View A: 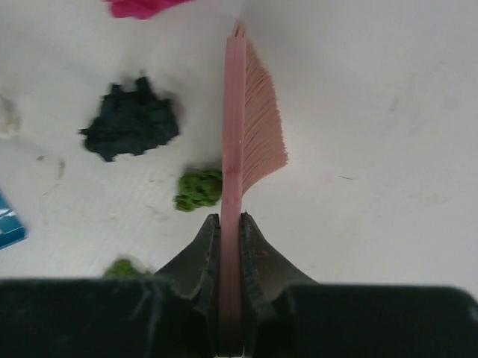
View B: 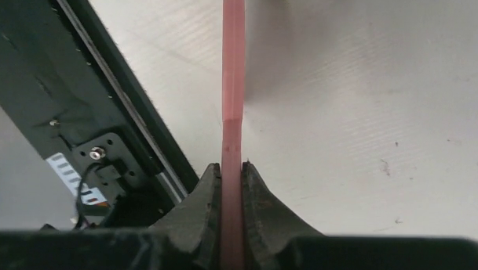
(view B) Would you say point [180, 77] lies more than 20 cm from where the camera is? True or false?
true

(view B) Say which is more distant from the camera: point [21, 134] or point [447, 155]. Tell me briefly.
Point [21, 134].

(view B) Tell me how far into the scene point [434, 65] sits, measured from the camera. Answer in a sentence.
Its depth is about 24.1 cm.

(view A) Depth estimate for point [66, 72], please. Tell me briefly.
Approximately 22.4 cm.

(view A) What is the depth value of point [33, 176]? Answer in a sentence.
That's 25.0 cm.

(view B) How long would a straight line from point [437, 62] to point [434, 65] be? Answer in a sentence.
It's about 0.3 cm.

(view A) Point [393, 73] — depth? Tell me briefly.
24.3 cm.

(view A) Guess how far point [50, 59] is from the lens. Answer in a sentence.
I'd estimate 22.0 cm.

